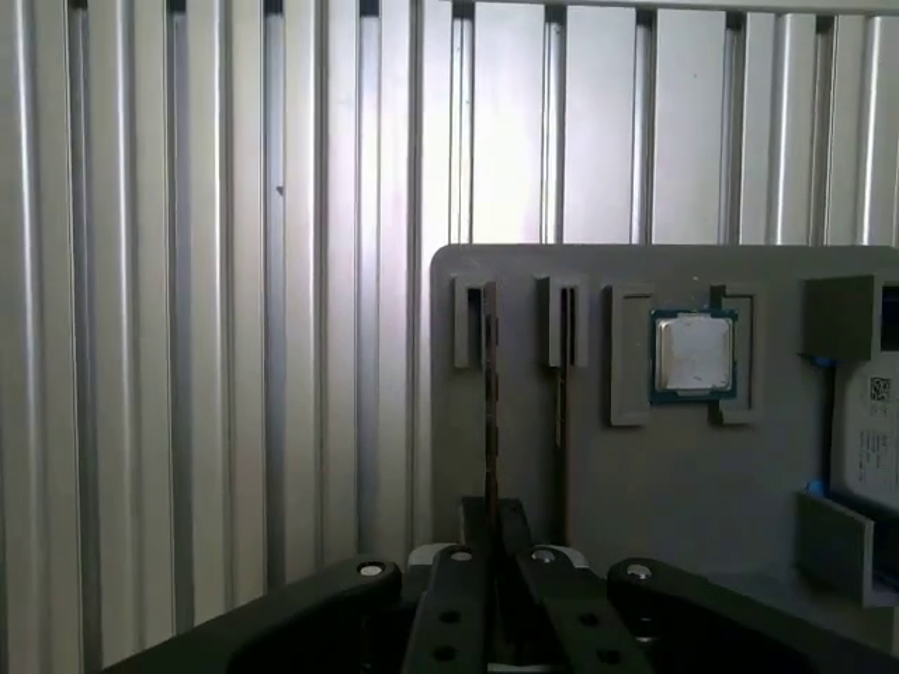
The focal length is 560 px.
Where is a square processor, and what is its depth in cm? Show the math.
Pixel: (694, 364)
Edge pixels: (693, 311), (693, 400)
Size in the image = 400 - 311 = 89 px
Real size ≈ 3.7 cm
Depth = focal length * real size / size in the image = 560 * 3.7 / 89 = 23.3 cm
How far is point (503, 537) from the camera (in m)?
0.129
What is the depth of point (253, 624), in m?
0.086
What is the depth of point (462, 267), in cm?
22.6
